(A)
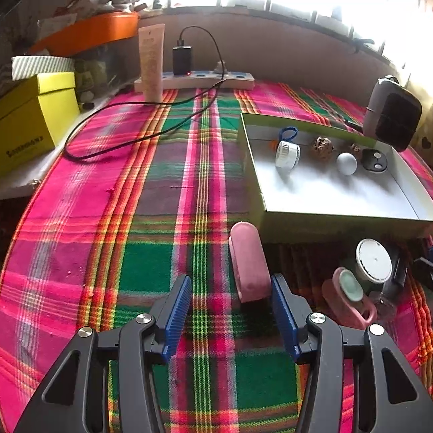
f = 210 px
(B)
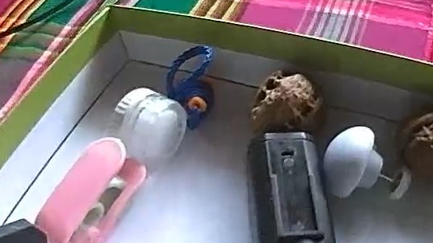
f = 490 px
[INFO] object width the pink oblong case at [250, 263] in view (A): 2 cm
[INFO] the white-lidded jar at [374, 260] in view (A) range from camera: 11 cm
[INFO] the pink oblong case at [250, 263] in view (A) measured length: 5 cm
